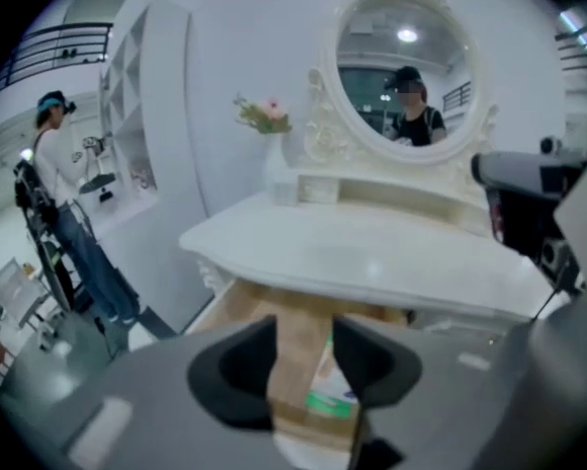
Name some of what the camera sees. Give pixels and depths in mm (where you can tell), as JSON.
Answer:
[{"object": "pack", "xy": [332, 396]}, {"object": "drawer floor", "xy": [244, 297], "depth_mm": 291}]

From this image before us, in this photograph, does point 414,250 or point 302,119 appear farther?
point 302,119

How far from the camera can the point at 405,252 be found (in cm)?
23.3

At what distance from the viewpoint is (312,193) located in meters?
0.424

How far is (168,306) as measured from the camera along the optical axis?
70.5 centimetres

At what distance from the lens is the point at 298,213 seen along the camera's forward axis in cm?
37.9

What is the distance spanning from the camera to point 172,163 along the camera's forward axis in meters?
0.629

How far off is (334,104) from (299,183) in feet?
0.891

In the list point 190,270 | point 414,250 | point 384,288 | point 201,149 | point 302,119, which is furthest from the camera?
point 190,270

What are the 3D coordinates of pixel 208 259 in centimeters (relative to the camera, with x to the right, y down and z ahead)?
(-15.5, 4.4, 26.0)

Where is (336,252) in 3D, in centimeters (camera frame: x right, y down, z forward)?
(7.1, 2.9, 24.6)

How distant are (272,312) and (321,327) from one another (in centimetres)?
10.3

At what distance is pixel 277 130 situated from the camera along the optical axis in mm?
432

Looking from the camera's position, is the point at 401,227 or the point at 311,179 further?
the point at 311,179

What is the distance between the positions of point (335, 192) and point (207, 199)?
75.6 centimetres

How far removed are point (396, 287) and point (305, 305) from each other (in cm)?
19.2

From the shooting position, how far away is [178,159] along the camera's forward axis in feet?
2.134

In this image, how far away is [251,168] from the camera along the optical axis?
2.053 ft
